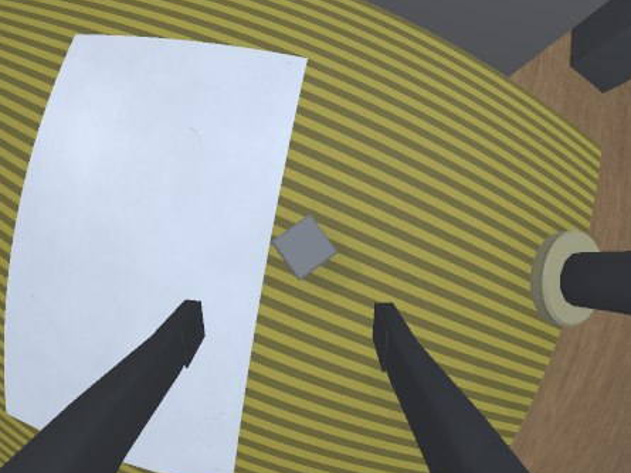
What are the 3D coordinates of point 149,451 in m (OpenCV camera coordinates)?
(-0.137, 0.179, 0.244)

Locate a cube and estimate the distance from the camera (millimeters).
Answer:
[304,247], 236 millimeters

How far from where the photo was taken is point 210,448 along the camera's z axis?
250mm

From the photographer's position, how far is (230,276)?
260 millimetres

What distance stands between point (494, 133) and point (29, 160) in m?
0.42

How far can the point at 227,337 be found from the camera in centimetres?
25.7

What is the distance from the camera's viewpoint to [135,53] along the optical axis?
0.26m

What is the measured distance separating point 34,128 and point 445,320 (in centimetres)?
39.2

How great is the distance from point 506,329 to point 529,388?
72 mm

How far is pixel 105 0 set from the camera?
0.26 m

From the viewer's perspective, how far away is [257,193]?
0.27 meters

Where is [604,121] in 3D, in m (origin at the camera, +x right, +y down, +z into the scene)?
(1.458, -0.560, 1.356)

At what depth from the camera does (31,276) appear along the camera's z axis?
0.788 ft

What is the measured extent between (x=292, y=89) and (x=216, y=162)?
8.3cm

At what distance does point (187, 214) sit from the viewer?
10.18 inches
